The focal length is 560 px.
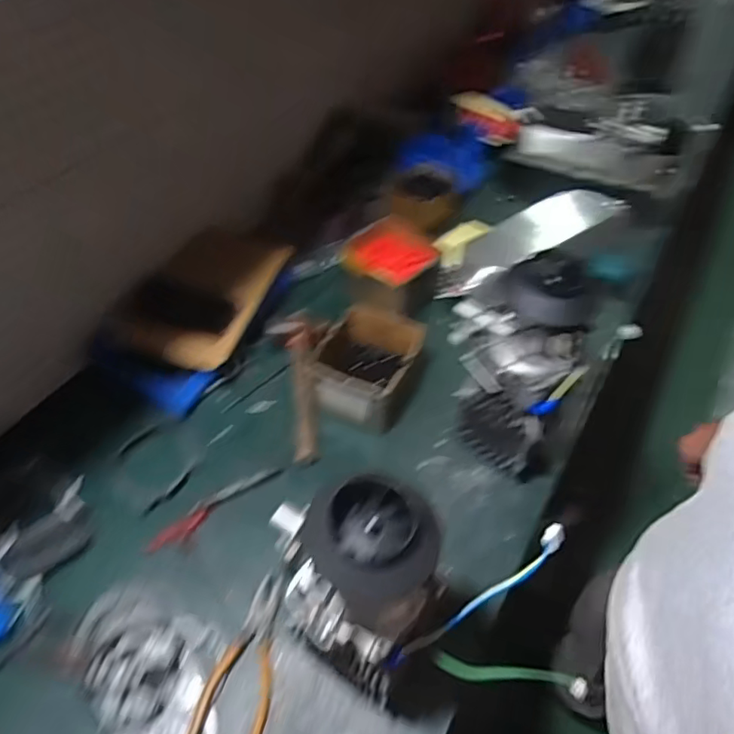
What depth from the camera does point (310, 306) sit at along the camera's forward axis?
1.049 meters

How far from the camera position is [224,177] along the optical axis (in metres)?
1.254

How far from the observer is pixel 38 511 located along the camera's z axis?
72.6 centimetres

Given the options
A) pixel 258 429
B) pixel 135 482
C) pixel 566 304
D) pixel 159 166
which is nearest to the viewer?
pixel 566 304

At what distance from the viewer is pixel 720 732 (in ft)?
0.788

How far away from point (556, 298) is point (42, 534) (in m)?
0.667

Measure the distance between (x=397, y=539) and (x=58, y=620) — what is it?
519 mm

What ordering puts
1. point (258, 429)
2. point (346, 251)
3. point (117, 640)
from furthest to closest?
point (346, 251), point (258, 429), point (117, 640)

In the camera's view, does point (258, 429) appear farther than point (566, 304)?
Yes

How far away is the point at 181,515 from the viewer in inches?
30.27

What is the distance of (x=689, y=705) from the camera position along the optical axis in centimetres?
26.9

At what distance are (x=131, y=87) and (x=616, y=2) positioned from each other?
1.841 meters

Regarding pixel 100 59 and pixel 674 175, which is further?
pixel 674 175

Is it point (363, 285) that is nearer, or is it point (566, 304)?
point (566, 304)

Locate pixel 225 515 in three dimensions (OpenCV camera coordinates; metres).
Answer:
(-0.193, 0.203, 0.761)

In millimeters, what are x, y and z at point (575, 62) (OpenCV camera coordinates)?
(651, -950, 1745)

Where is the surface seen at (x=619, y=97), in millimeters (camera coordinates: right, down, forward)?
(541, -577, 1196)

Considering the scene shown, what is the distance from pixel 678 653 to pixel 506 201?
113.4 centimetres

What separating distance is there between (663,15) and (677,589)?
1.812m

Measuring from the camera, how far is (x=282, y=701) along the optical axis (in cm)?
62.7

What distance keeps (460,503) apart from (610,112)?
0.915 meters

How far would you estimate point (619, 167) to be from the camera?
1.227 metres

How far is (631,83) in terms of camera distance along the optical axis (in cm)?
176.3
